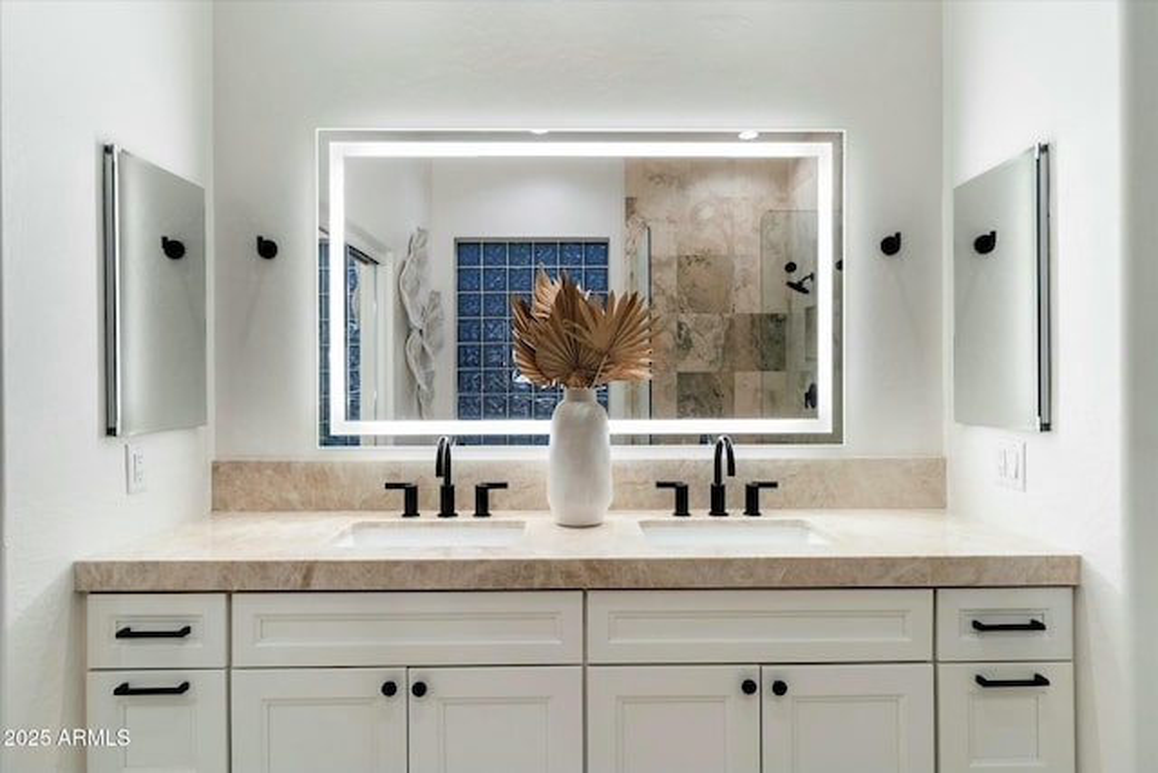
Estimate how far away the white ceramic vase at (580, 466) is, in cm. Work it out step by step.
Endpoints: (579, 388), (579, 528)
Physical size ≈ 36.1 cm
Size in the image = 528 - 388 = 140 px
Focal length ≈ 780 px
Distance = focal length × physical size / size in the image = 780 × 36.1 / 140 = 201.1 cm
